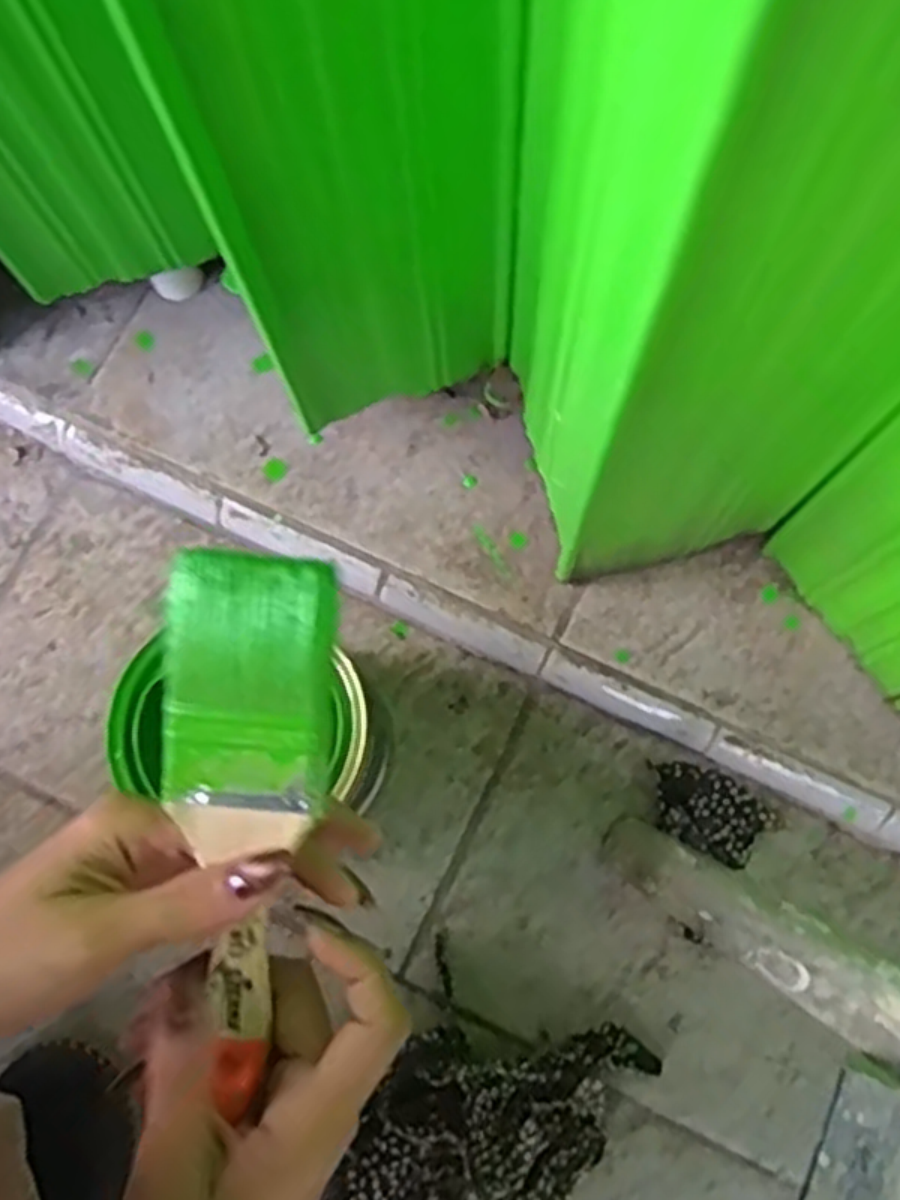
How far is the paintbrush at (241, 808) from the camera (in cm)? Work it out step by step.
Edges: (252, 551), (241, 1122)
Real size parallel to the image plane ≈ 17.4 cm
Apparent size = √((252 − 241)² + (1122 − 551)²) = 571 px
Focal length ≈ 990 px
Distance = focal length × real size ÷ apparent size = 990 × 17.4 ÷ 571 = 30.2 cm
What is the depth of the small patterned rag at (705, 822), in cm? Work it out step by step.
Edges: (650, 762), (772, 826)
Real size parallel to the image plane ≈ 7.6 cm
Apparent size = √((772 − 650)² + (826 − 762)²) = 138 px
Distance = focal length × real size ÷ apparent size = 990 × 7.6 ÷ 138 = 54.5 cm
